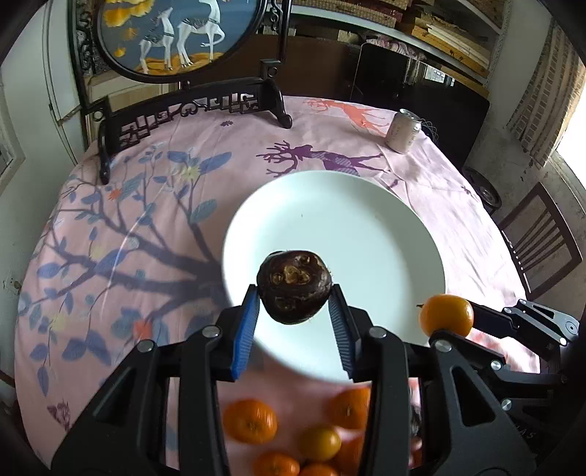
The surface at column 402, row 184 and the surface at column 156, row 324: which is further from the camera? The surface at column 402, row 184.
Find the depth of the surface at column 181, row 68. 0.279 m.
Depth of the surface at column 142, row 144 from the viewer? 0.341 m.
